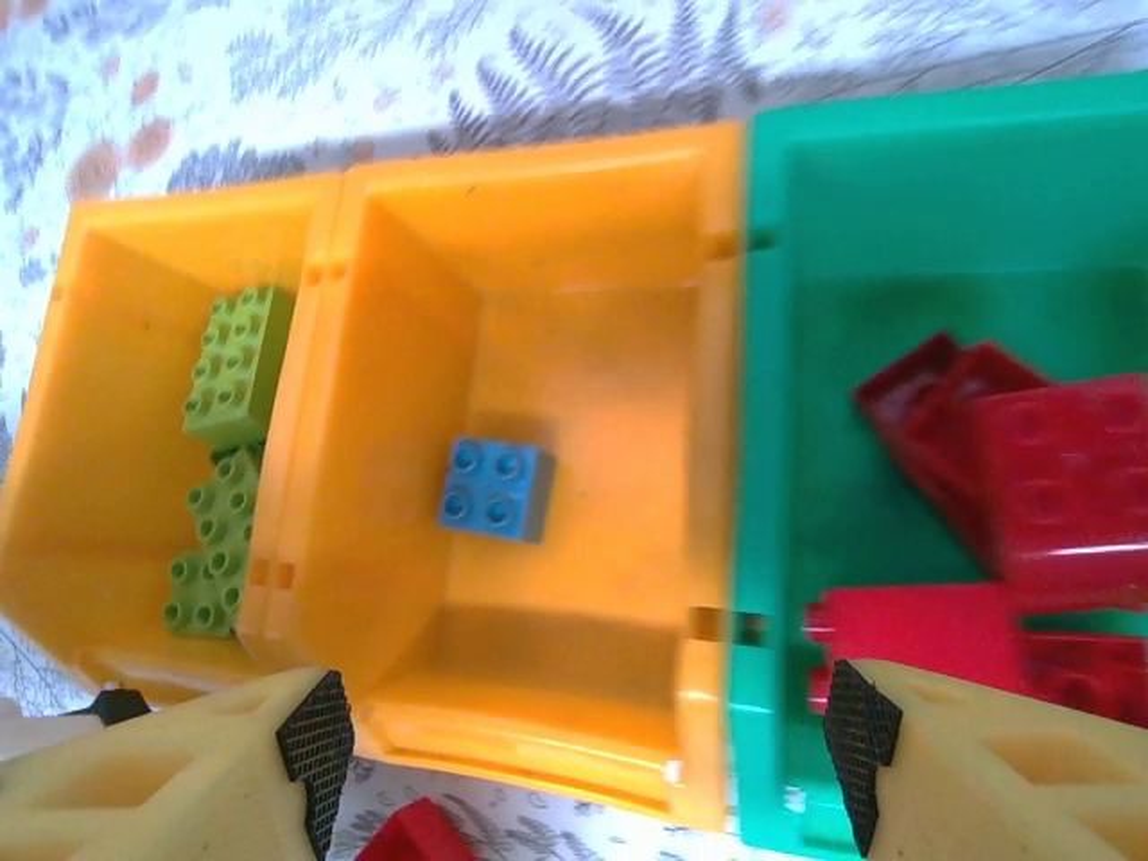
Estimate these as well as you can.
Query: Which side should I shove the red lego at (x=1062, y=447) from, right or left, so it slides out of the frame across the closer side edge?
Options: right | left
Result: left
Query: As a diptych made by cutting this image in two, which panel shows the lime green lego at (x=228, y=404), right or left?
Options: left | right
Result: left
Query: If I put my fingers on the right side of the blue lego at (x=495, y=494), from the camera's view, are they between the blue lego at (x=495, y=494) and the lime green lego at (x=228, y=404)?
Options: yes | no
Result: no
Query: Stretching a string straight from the camera to each, which of the lime green lego at (x=228, y=404) or the red lego at (x=1062, y=447) needs less string?
Options: the lime green lego | the red lego
Result: the red lego
Query: Would the claim 'the blue lego at (x=495, y=494) sits to the left of the red lego at (x=1062, y=447) from the camera's view' be a mistake?
Options: no | yes
Result: no
Query: Judging sizes from this photo as if everything were the same distance away, would you underestimate or overestimate the size of the blue lego at (x=495, y=494) relative to the red lego at (x=1062, y=447)?
Options: underestimate | overestimate
Result: underestimate
